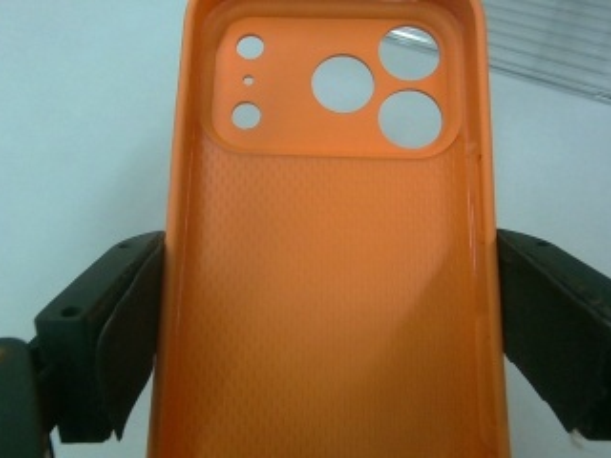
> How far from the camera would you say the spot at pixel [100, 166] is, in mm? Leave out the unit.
198
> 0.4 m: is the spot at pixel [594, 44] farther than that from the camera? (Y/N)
N
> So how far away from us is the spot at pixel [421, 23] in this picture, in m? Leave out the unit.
0.10
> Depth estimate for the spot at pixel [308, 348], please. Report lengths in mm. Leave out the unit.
88
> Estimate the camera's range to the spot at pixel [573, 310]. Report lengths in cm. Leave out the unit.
7
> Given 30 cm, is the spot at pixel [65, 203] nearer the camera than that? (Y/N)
Y
